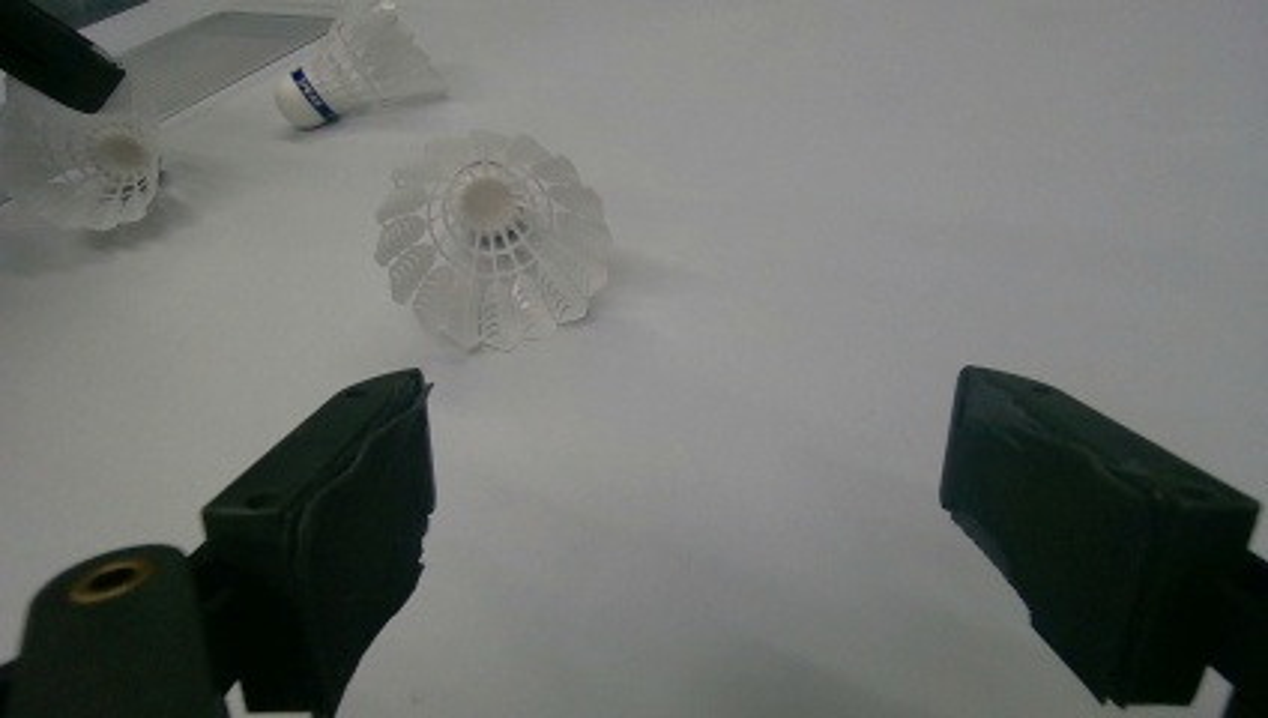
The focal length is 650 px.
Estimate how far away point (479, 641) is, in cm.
13.5
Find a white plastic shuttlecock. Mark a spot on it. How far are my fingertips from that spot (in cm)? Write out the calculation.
Where the fingertips would meet: at (684, 396), depth ≈ 11.2 cm
White plastic shuttlecock: at (494, 240), depth ≈ 18.7 cm
Forward = object depth − fingertip depth = 18.7 − 11.2 = 7.5 cm
Right of the fingertips ≈ -4.9 cm
Down from the fingertips ≈ -4.1 cm
Distance = √(forward² + right² + down²) = √(7.5² + (-4.9)² + (-4.1)²) = 9.9 cm
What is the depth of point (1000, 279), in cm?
19.2
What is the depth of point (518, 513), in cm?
15.7
